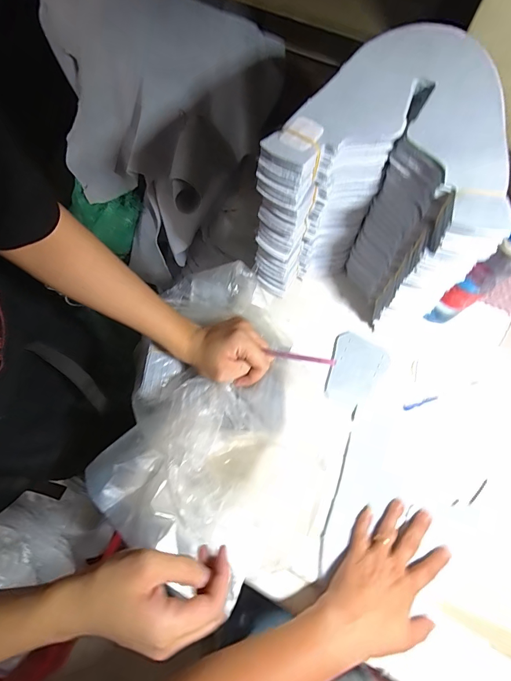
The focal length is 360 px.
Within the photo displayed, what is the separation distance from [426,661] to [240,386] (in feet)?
1.319

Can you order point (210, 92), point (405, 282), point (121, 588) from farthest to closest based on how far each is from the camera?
1. point (210, 92)
2. point (405, 282)
3. point (121, 588)

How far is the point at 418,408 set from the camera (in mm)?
548

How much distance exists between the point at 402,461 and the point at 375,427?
2.28 inches

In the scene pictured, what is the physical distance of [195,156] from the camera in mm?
831

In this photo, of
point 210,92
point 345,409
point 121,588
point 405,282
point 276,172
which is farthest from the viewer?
point 210,92

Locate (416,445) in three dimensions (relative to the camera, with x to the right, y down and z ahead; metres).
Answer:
(0.233, 0.152, 0.535)

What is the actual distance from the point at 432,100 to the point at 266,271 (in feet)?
0.958

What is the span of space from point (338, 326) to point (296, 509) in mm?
280

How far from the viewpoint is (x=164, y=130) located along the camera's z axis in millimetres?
837

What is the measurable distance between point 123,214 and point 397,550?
0.947 metres

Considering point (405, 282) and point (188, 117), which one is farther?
point (188, 117)

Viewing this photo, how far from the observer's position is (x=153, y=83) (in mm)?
824

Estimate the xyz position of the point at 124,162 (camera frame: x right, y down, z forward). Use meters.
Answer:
(-0.333, -0.453, 0.898)

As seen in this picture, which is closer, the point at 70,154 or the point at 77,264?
the point at 77,264

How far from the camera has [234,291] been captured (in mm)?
510

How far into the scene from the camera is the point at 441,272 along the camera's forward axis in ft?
1.342

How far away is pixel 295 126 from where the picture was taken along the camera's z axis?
0.375 m

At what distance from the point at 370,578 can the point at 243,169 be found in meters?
0.756

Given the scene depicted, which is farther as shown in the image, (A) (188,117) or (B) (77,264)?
(A) (188,117)

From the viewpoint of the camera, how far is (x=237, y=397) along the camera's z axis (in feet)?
1.479

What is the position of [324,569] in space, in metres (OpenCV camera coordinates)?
(0.089, 0.297, 0.478)

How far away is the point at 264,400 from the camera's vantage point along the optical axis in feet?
1.467
